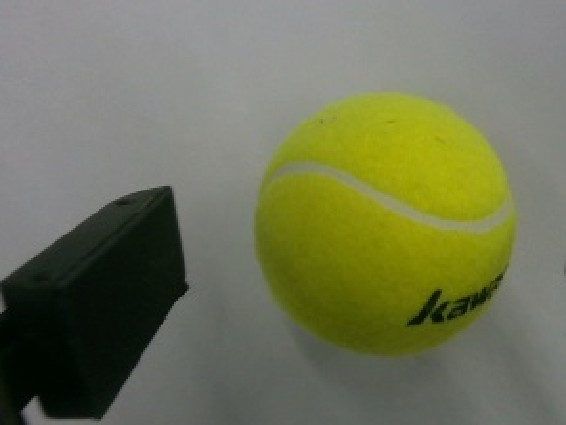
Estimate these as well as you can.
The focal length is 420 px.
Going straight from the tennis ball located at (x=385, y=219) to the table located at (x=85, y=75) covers 13.4 centimetres.
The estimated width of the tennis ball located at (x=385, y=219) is 5.9 centimetres.
